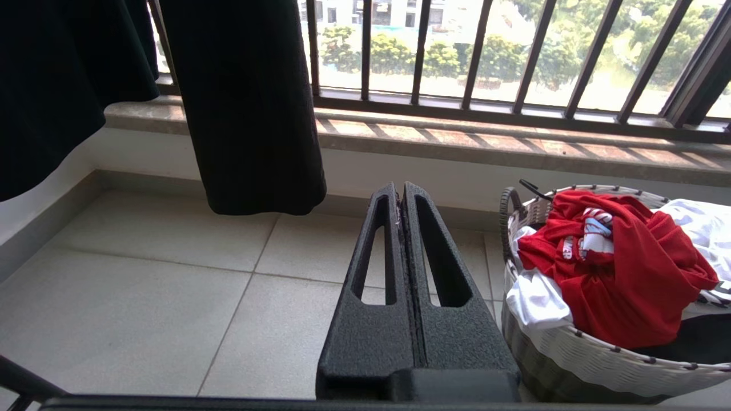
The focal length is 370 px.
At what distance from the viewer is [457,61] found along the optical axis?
35.61 inches

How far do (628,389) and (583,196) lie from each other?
0.867ft

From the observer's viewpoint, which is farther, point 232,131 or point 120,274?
point 120,274

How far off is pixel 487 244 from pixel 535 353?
54.8 cm

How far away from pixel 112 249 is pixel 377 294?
0.72 meters

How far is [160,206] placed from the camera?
1096mm

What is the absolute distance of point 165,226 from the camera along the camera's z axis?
104.1 cm

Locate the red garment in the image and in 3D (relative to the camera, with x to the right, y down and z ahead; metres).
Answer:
[622,274], at (0.323, 0.084, 0.466)

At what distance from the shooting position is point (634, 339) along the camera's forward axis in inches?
18.55

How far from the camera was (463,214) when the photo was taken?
1014 mm

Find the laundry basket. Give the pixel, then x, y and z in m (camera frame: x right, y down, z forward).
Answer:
[600, 359], at (0.287, 0.187, 0.452)

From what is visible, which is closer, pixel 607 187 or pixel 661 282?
pixel 661 282

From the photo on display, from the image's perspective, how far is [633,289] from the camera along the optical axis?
1.511 feet

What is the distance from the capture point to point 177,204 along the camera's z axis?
1.10 m

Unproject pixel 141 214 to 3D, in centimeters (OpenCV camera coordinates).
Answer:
(-65.4, 1.9, 107.2)

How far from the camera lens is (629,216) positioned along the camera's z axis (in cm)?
47.4

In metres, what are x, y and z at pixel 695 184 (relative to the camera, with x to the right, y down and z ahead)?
(0.772, -0.056, 0.867)

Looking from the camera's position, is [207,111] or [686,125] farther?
[686,125]

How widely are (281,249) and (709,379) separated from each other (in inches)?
33.55

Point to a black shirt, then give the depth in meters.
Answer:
(245,103), 0.311 meters
